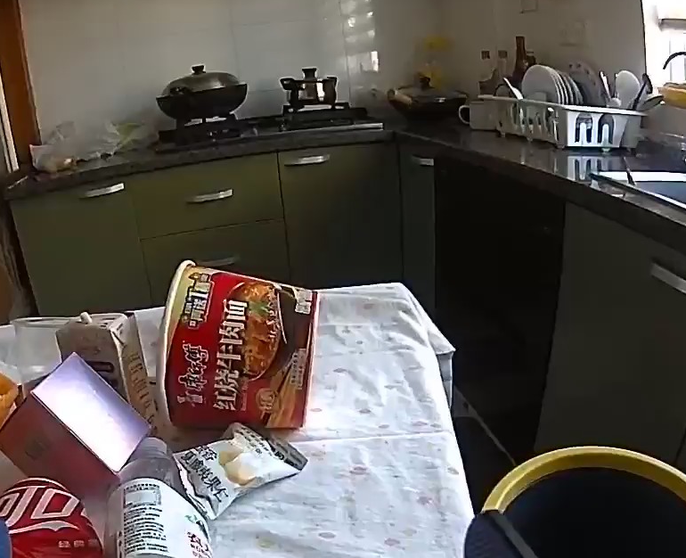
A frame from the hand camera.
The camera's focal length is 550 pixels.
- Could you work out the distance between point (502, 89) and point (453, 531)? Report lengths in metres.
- About 1.498 m apart.
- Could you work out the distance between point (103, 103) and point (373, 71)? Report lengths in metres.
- About 1.092 m apart.
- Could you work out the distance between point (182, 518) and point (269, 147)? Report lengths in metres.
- About 1.516 m apart.
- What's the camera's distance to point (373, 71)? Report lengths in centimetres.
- Estimated at 217.7 cm.
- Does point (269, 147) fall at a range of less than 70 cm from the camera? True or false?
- false
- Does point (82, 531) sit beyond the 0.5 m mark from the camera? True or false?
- false
